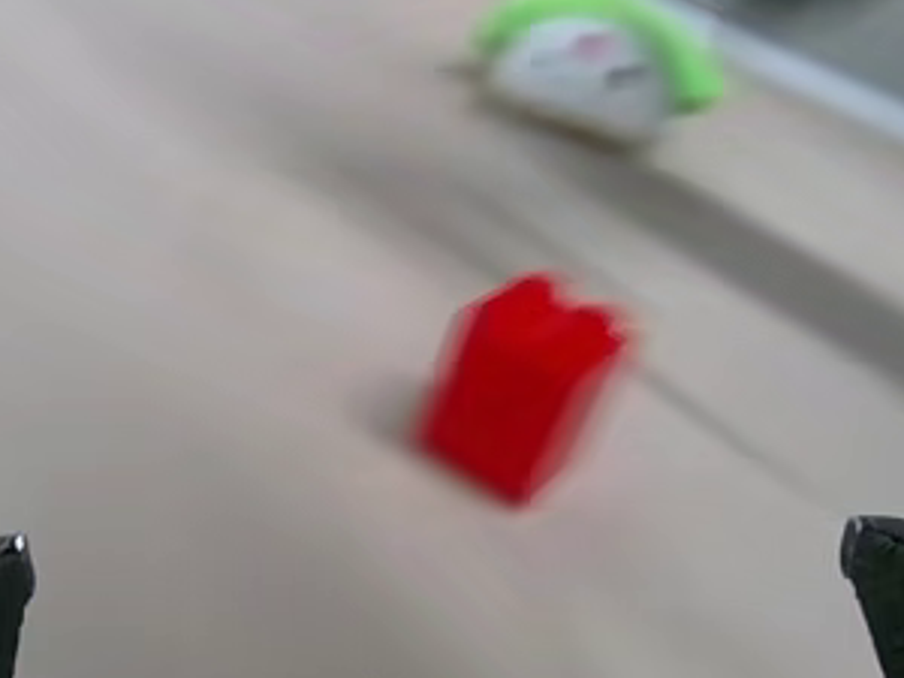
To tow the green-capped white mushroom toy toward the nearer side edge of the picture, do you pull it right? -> Yes.
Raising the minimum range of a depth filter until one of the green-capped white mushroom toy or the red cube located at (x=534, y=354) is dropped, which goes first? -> The red cube.
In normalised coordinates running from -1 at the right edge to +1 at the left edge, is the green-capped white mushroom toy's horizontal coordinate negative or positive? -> Negative.
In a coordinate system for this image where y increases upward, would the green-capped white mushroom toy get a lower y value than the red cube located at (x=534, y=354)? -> No.
